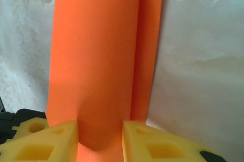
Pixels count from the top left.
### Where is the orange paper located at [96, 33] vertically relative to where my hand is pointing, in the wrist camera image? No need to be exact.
up by 5 centimetres

